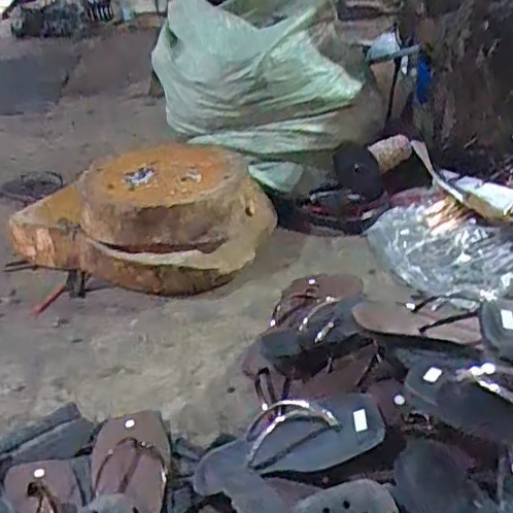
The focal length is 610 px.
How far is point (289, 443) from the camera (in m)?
0.680
